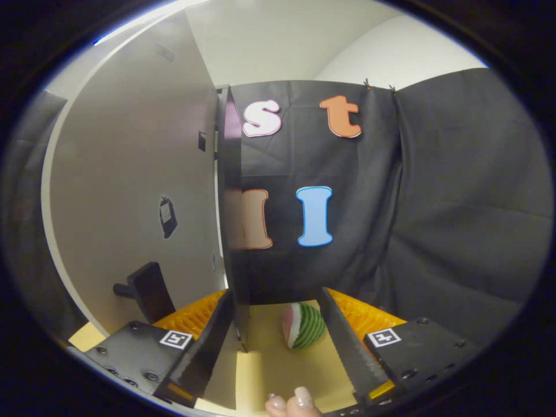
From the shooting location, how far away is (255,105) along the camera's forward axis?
0.794 metres

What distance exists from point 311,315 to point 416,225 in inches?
24.06

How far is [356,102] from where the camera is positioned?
0.748 meters

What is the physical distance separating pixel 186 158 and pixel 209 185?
0.379ft

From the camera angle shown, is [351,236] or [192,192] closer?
[192,192]

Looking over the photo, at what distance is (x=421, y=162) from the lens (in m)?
0.625

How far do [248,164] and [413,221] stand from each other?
791 mm

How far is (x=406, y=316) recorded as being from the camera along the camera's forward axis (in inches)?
24.14

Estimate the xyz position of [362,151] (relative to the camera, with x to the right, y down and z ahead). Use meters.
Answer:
(0.387, -0.305, 0.777)

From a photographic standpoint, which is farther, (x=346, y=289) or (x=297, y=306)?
(x=346, y=289)

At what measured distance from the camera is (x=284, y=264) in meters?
0.883

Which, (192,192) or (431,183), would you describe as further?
(431,183)

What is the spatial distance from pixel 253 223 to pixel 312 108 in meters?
0.691

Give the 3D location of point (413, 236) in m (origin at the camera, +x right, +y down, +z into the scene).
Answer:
(0.592, 0.134, 0.667)

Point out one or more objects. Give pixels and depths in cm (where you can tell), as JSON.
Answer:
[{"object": "dark knob handle", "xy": [144, 289]}, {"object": "shoe cabinet door", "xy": [132, 191]}, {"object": "toy watermelon slice", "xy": [303, 325], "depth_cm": 56.1}]

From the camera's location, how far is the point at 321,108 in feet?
2.543

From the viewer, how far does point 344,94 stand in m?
0.751

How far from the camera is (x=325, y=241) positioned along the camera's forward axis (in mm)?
855
